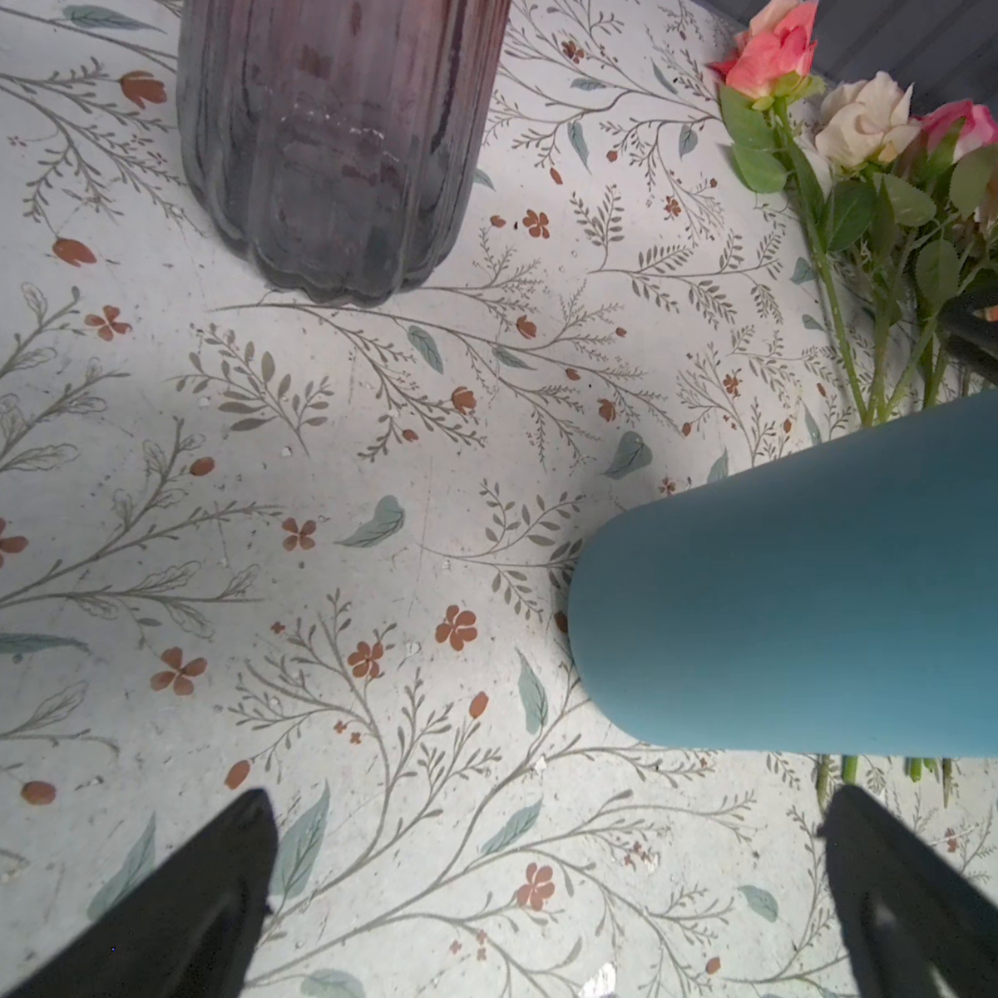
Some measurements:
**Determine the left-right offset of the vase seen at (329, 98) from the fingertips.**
left 6 cm

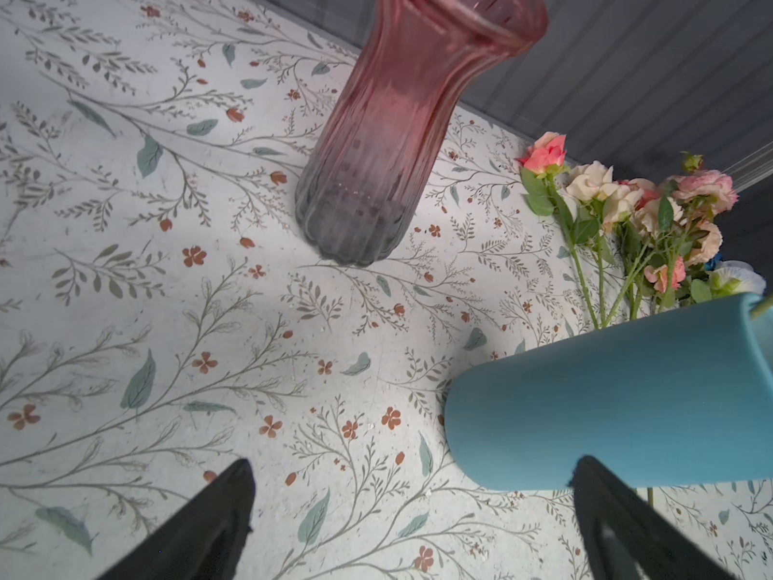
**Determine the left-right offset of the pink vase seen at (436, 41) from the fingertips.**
right 1 cm

